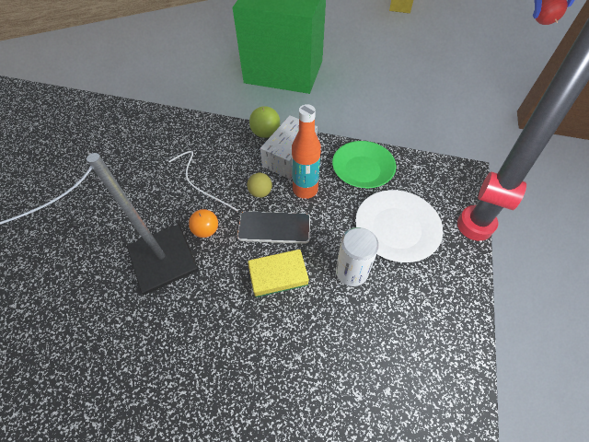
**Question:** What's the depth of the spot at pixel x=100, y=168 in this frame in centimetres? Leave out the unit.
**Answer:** 50.6

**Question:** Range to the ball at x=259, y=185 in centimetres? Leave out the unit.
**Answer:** 79.5

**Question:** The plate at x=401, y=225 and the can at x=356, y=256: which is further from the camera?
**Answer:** plate

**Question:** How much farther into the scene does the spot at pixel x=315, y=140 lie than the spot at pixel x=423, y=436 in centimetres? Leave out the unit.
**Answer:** 13.4

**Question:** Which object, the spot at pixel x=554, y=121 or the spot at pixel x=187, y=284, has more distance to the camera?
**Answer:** spot at pixel x=187, y=284

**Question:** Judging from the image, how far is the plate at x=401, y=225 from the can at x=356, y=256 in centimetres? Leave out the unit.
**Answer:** 22.1

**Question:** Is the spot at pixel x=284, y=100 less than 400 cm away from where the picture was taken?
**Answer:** yes

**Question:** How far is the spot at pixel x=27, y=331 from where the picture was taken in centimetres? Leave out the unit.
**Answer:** 67.4

